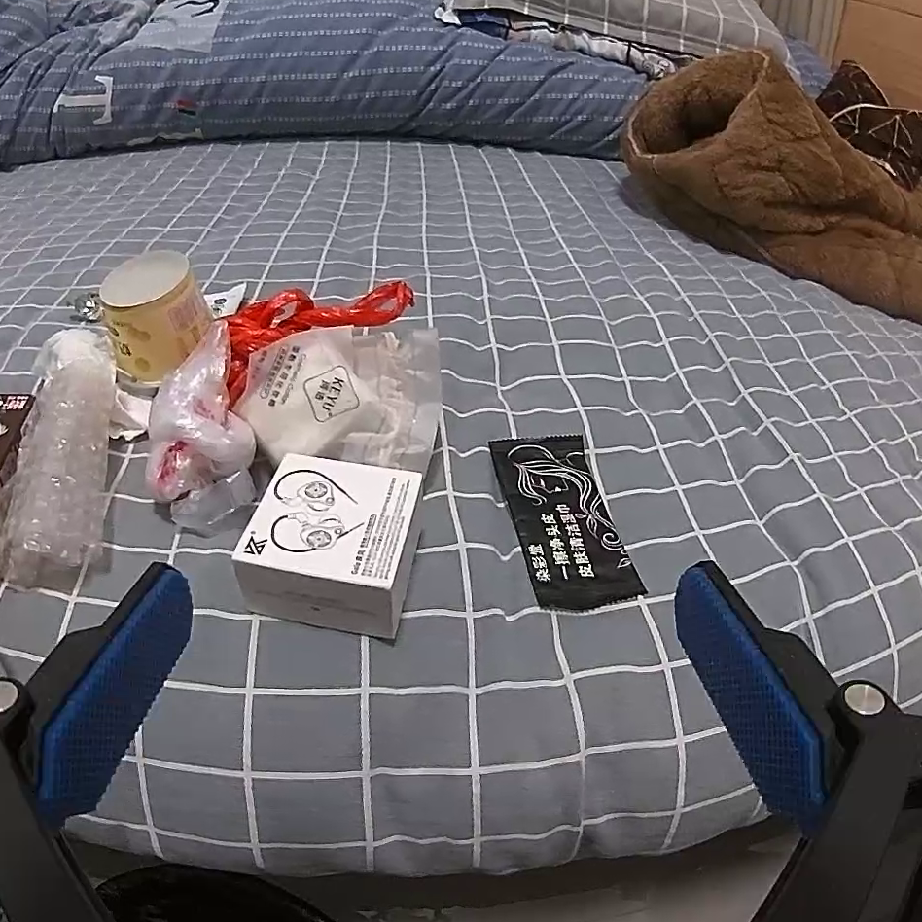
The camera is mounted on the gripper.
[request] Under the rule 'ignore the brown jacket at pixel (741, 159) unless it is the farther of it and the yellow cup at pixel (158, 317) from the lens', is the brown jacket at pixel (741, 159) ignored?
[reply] no
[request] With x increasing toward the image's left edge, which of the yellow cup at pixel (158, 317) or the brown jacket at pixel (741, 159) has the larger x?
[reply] the yellow cup
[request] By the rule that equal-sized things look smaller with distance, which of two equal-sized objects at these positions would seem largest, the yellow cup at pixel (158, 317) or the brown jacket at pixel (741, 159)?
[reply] the yellow cup
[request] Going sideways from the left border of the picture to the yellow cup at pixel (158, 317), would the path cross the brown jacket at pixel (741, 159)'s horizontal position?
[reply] no
